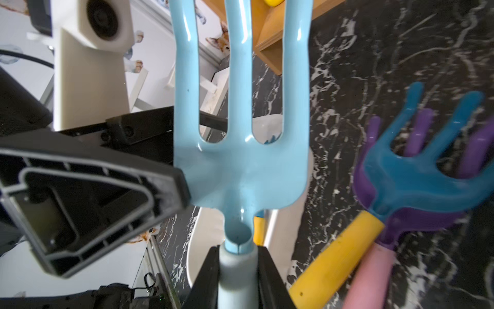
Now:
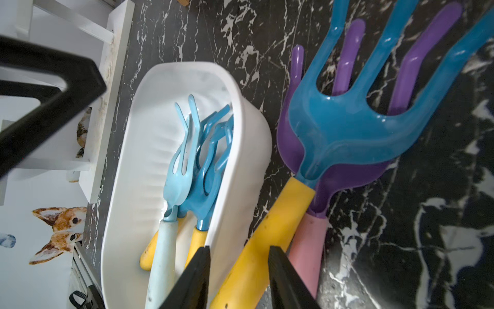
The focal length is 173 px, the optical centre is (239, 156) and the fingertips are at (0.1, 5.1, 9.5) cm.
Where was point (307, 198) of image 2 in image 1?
[377, 228]
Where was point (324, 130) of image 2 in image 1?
[395, 180]
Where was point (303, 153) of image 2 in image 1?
[374, 195]
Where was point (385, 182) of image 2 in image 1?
[455, 234]
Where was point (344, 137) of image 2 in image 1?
[413, 188]
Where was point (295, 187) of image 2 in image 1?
[366, 218]
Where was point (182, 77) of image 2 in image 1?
[268, 124]
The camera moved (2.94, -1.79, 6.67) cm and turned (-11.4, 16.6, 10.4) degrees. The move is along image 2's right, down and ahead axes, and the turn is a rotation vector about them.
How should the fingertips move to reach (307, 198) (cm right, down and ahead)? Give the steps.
Match in image 1: (377, 228)
Lens distortion: small, but non-square pixels can throw off triangulation
Depth by eye ≈ 10.9 cm
Right of the camera = (x − centre x) × depth / focal length = (307 − 239) × 10.9 / 173 = 4.3 cm
Down from the camera = (y − centre y) × depth / focal length = (198 − 156) × 10.9 / 173 = 2.6 cm
Offset = (right, down, depth) − fingertips = (4.3, 2.6, 10.9) − (0.1, 5.1, 9.5) = (4.2, -2.5, 1.4) cm
Between the fingers? no
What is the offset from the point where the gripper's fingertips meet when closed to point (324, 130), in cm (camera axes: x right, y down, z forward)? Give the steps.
Match in image 1: (395, 180)
Lens distortion: small
Without the rotation = (395, 180) rotated by (11.4, -16.6, -10.4) degrees = (321, 125)
Shift in y = 125 − 130 = -5 px, too small to triangulate
Depth by eye ≈ 12.0 cm
Right of the camera = (x − centre x) × depth / focal length = (324 − 239) × 12.0 / 173 = 5.9 cm
Down from the camera = (y − centre y) × depth / focal length = (130 − 156) × 12.0 / 173 = -1.8 cm
Offset = (right, down, depth) − fingertips = (5.9, -1.8, 12.0) − (0.1, 5.1, 9.5) = (5.8, -6.9, 2.5) cm
Between the fingers? no
